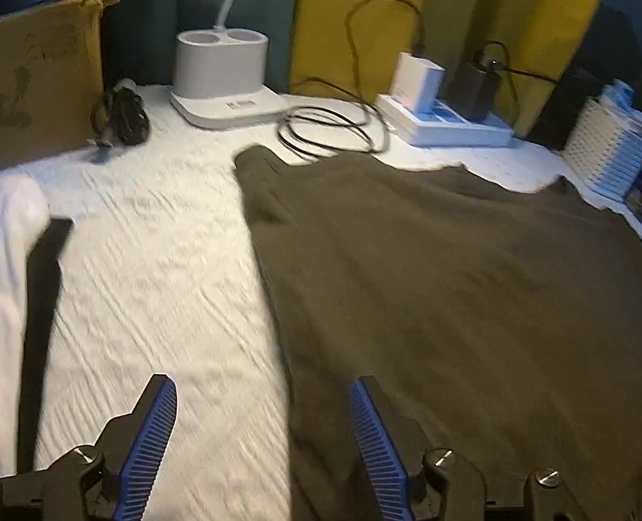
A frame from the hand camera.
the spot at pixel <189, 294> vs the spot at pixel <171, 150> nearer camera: the spot at pixel <189, 294>
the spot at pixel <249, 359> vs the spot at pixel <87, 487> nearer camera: the spot at pixel <87, 487>
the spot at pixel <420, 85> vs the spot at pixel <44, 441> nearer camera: the spot at pixel <44, 441>
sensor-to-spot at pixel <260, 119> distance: 13.0 inches
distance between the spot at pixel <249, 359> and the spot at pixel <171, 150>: 7.5 inches
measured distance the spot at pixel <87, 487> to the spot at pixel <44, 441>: 3.7 inches
